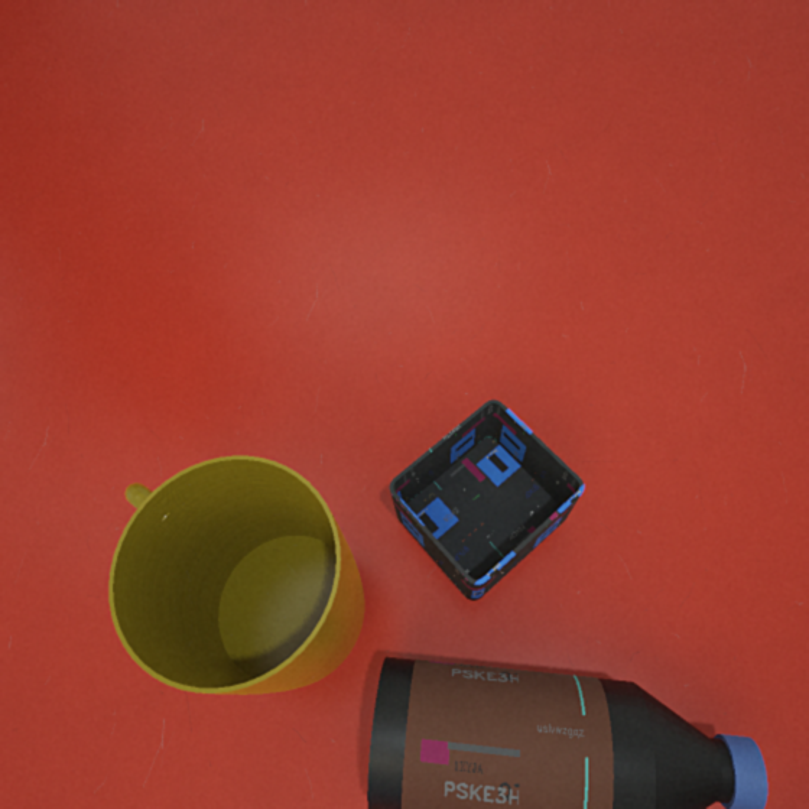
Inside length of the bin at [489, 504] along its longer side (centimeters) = 7.6
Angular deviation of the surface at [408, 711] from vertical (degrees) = 72
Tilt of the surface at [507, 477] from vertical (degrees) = 90
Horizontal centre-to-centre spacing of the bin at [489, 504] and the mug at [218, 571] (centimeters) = 12.3
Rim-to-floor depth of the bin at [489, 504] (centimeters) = 5.1
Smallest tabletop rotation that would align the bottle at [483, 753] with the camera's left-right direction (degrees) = 6
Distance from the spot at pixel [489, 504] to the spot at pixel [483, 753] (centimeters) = 14.4
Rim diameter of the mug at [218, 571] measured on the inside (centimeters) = 9.1
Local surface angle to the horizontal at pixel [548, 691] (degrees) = 48
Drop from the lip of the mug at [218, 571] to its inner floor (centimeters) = 11.7
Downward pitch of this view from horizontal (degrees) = 64
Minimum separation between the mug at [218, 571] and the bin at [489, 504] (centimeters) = 3.3
